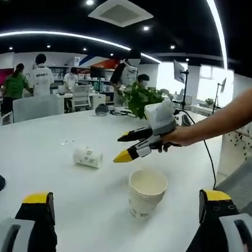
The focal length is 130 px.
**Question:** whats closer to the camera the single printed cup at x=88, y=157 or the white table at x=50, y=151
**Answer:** the single printed cup

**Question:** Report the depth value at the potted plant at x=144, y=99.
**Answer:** 81.9 centimetres

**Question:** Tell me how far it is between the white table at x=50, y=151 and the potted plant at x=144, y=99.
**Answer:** 63.0 centimetres

